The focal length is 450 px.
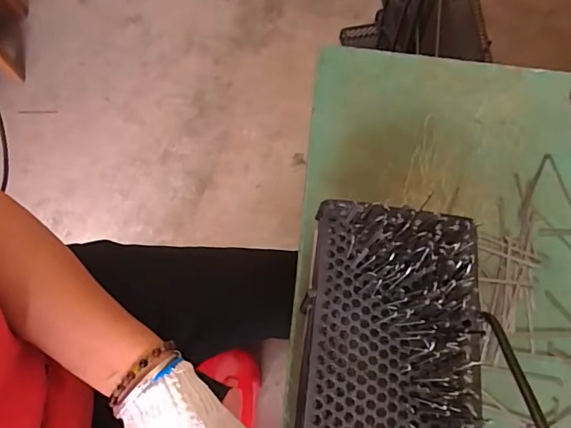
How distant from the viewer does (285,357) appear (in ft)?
3.39

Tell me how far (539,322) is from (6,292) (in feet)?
1.65

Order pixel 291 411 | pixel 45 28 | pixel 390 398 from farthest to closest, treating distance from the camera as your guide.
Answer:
1. pixel 45 28
2. pixel 291 411
3. pixel 390 398

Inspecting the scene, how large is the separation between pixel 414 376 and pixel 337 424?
0.246ft

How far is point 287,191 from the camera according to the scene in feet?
4.02

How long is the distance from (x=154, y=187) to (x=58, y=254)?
893 millimetres

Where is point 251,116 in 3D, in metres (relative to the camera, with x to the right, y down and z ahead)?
(-0.097, -0.275, 1.318)

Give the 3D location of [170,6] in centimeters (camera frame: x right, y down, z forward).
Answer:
(-38.2, -68.0, 155.4)

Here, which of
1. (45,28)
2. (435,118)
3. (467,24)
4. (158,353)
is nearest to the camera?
(158,353)

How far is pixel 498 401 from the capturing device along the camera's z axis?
1.437 ft

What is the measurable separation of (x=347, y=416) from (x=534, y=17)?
5.564ft

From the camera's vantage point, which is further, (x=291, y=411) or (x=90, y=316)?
(x=291, y=411)

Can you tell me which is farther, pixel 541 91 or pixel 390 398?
pixel 541 91

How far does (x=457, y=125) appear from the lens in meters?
0.58

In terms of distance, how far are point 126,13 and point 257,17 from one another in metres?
0.44

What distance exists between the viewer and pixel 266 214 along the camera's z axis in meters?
1.22

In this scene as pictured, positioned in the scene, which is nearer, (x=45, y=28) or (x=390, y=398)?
(x=390, y=398)

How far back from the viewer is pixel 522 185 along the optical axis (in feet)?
1.80

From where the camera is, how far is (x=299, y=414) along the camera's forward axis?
0.35 meters

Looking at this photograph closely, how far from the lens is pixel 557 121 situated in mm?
593

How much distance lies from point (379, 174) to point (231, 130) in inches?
32.36

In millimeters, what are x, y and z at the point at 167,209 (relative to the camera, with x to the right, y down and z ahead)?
(-306, -7, 1167)

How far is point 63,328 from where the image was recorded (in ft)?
1.07
